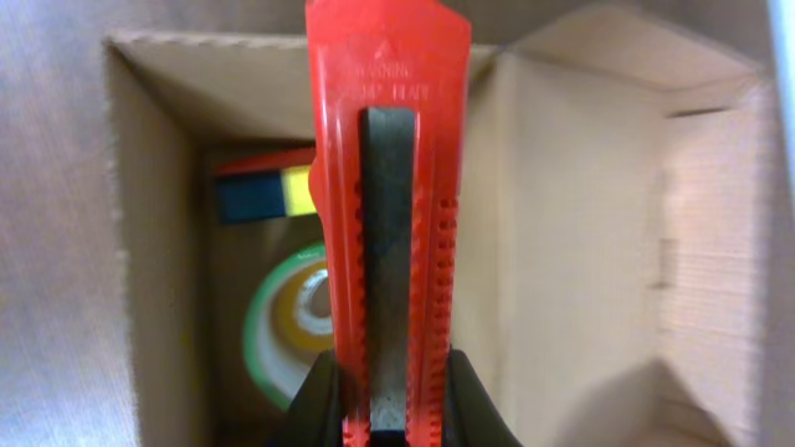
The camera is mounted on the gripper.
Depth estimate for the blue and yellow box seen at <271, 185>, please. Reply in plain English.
Close to 8.2 inches.
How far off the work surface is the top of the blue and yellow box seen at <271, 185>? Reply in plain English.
Its top is 1.2 inches up.
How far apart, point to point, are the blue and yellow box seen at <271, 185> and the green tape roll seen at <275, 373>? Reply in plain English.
Straight line: 3.8 inches.
